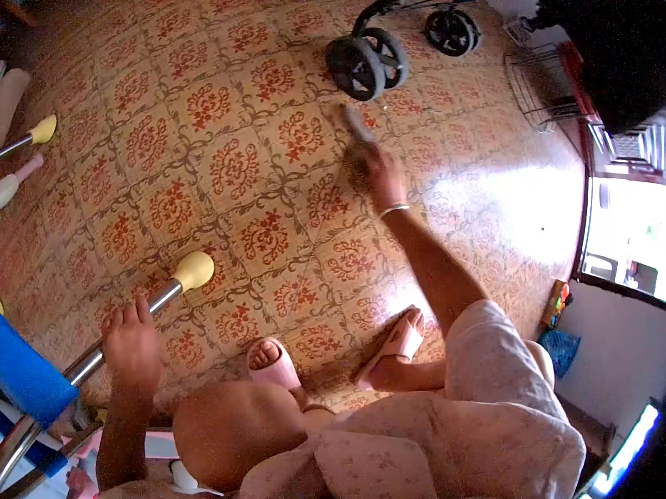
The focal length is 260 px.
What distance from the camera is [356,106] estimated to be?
0.496 m

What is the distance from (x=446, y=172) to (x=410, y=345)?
44.5 centimetres

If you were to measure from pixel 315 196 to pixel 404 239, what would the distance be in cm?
19.7

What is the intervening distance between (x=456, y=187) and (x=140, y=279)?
2.575 feet

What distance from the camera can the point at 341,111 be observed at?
48.9 centimetres

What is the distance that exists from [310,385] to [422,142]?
66.4 cm

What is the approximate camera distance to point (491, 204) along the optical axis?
0.678 metres

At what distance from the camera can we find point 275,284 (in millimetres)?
510

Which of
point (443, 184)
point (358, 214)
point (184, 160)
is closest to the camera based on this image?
point (184, 160)

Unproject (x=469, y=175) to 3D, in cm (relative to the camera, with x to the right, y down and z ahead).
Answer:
(38.9, -20.2, 62.5)

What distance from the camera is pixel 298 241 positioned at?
0.511 m

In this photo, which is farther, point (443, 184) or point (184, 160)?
point (443, 184)

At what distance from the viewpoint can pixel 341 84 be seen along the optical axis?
0.469m

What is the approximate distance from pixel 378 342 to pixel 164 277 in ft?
1.730

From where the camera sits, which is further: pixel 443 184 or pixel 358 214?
pixel 443 184

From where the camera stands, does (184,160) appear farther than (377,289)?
No

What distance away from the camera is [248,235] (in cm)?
47.7

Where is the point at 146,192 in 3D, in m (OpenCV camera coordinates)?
(-0.362, -0.112, 0.397)

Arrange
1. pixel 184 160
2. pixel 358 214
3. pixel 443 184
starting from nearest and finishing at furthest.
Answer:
pixel 184 160 < pixel 358 214 < pixel 443 184

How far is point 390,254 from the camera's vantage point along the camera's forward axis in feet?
1.908

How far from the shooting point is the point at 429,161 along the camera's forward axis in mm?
574

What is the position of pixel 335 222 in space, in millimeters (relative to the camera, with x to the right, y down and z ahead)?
(6, -55, 527)

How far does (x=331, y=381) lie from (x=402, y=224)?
1.430 ft
